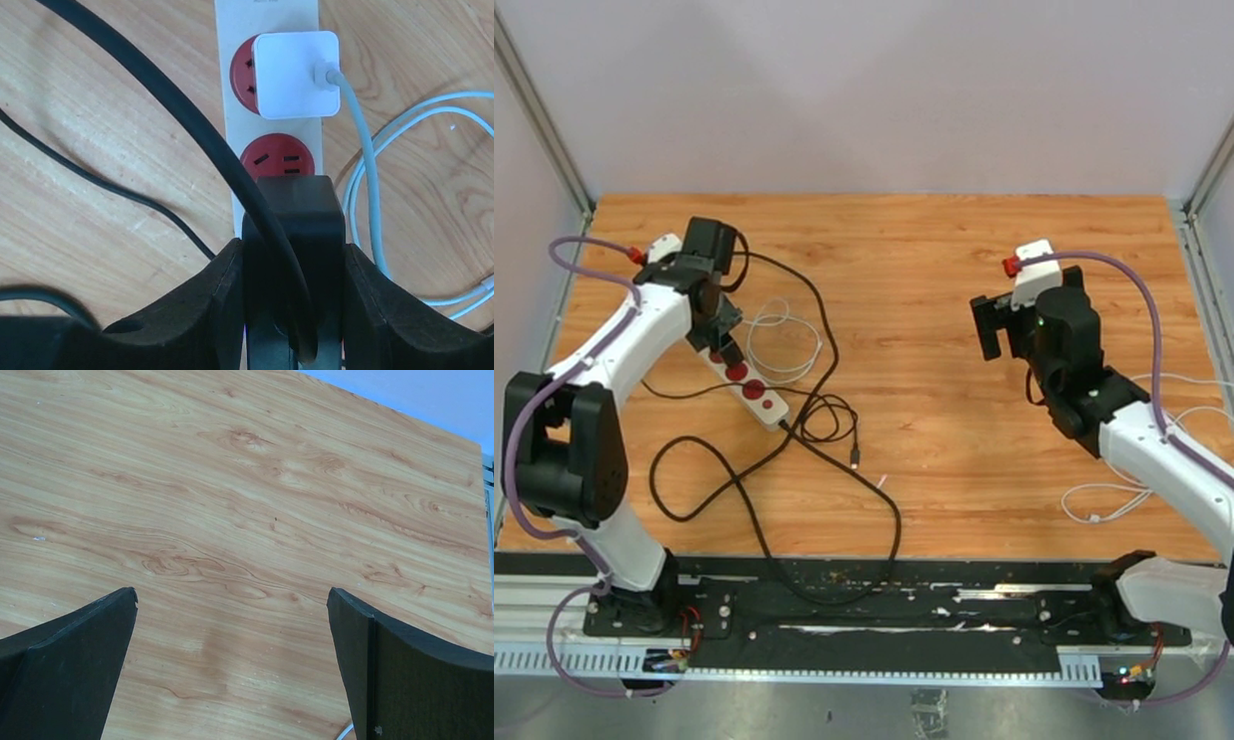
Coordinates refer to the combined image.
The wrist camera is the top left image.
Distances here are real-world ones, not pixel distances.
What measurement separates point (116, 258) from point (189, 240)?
42 millimetres

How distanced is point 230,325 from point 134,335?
4.0 cm

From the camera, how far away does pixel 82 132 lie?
9.15 inches

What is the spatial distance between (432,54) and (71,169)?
0.660 ft

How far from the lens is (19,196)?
0.241 metres

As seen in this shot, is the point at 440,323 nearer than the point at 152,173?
Yes

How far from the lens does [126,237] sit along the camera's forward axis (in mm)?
247

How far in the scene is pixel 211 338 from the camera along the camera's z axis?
8.4 cm

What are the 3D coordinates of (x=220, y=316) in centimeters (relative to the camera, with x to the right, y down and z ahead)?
(-0.5, 2.8, 9.3)

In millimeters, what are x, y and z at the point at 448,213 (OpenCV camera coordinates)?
(121, 17, 244)

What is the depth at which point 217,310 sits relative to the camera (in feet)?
0.297

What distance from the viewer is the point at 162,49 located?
0.729 feet

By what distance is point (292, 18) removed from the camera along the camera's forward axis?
19.1 centimetres

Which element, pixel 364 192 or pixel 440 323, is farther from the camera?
pixel 364 192

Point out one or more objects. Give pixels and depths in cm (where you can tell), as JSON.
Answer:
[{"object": "black rectangular plug", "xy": [294, 217], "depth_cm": 12.5}, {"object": "white square charger", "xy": [295, 75], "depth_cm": 16.4}, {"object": "thick black cable", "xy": [119, 53]}]

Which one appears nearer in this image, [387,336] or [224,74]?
[387,336]

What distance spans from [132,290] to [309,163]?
0.423ft

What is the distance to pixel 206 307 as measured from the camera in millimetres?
89
